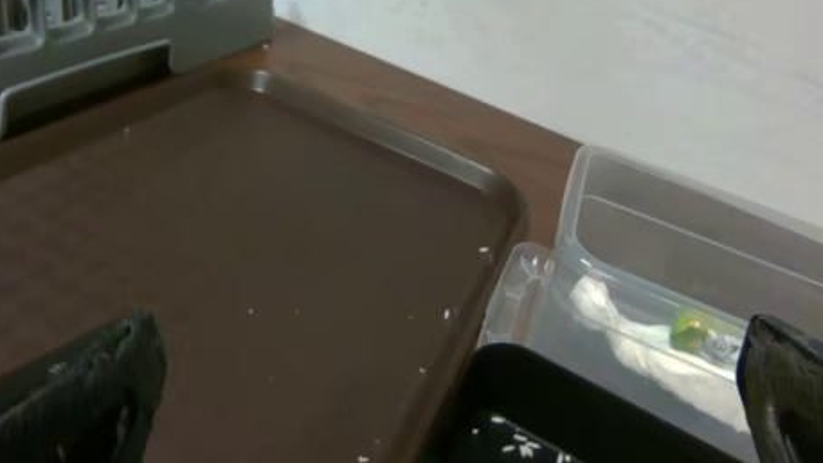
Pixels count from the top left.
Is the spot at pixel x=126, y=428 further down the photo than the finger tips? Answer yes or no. yes
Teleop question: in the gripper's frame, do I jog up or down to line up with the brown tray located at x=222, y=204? down
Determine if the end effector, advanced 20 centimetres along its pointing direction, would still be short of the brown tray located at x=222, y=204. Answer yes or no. yes
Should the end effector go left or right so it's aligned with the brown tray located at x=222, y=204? left
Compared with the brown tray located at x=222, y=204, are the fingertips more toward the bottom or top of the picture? bottom
